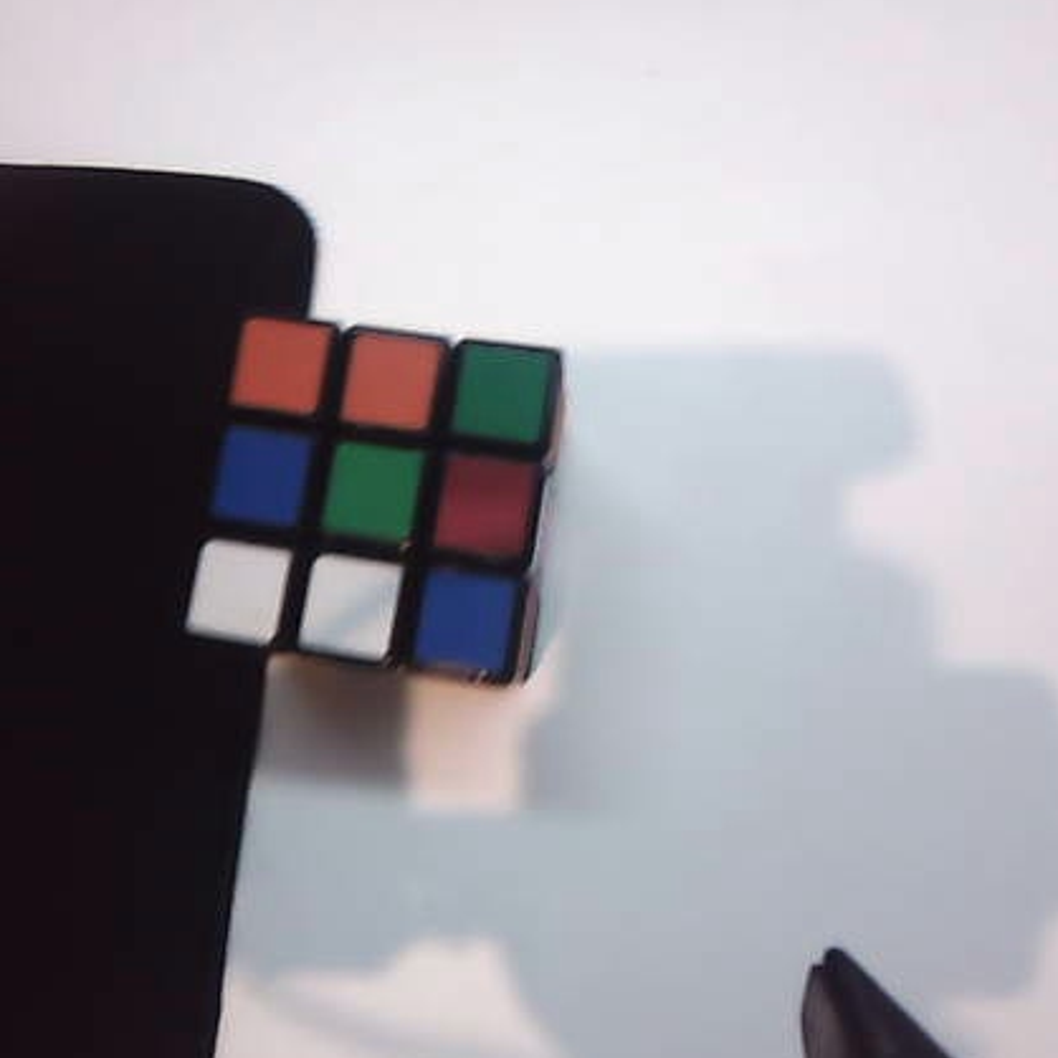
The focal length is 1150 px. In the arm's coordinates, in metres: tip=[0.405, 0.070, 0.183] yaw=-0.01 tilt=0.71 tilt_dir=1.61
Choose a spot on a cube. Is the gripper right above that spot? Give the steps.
Cube: at (385, 459)
Where the gripper would land: (489, 834)
Offset right in the image ≈ -0.015 m
Offset up in the image ≈ 0.066 m
Image right, in the arm's axes = (cos(yaw), sin(yaw)) = (cos(-0.01), sin(-0.01)) = (1.000, -0.010)
Image up, in the arm's axes = (-sin(yaw), cos(yaw)) = (0.010, 1.000)
Move = offset right * image right + offset up * image up = -0.015 * (1.000, -0.010) + 0.066 * (0.010, 1.000) = (-0.014, 0.066) m
Target = tip + move = (0.405, 0.070) + (-0.014, 0.066) = (0.391, 0.136) m
Distance to move = sqrt((-0.014)^2 + 0.066^2) = 0.067 m
Lined up (within 0.02 m)? 0.067 >= 0.02, so no
